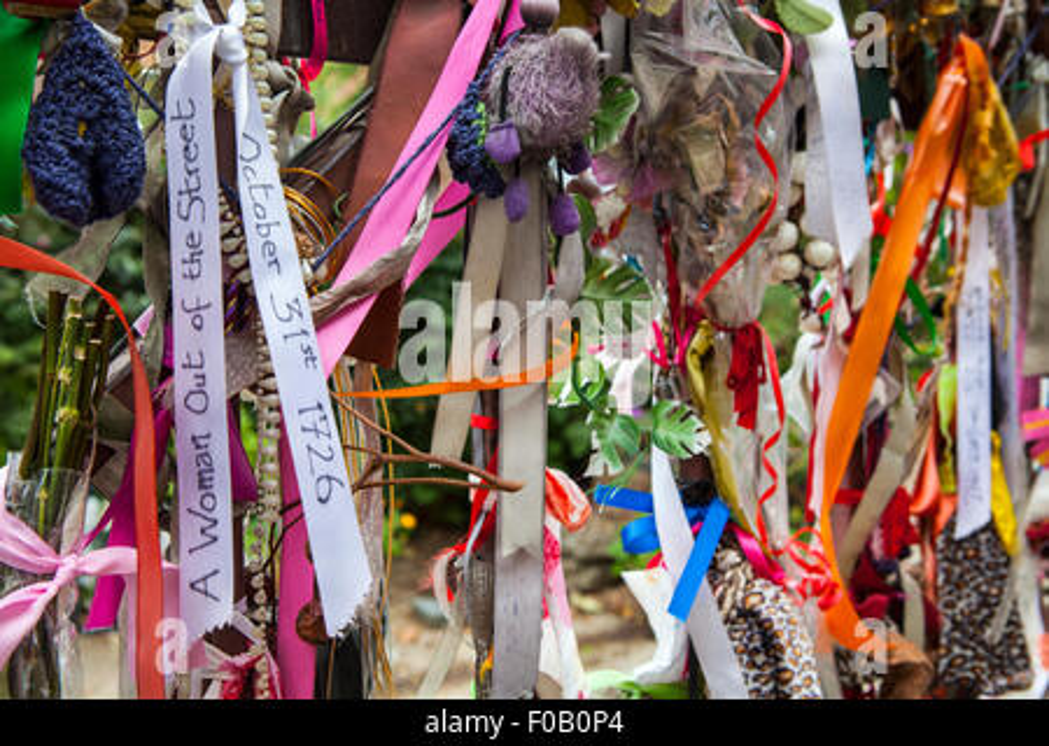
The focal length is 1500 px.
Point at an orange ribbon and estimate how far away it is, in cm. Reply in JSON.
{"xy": [886, 301], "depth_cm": 78.1}
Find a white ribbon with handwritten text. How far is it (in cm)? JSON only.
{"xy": [199, 346], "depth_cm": 58.3}
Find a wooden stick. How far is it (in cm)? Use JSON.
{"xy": [425, 458], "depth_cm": 61.3}
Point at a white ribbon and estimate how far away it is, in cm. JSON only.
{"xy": [975, 383], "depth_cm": 93.7}
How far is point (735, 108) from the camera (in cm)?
70.6
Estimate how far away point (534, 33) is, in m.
0.608
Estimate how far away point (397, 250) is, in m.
0.598
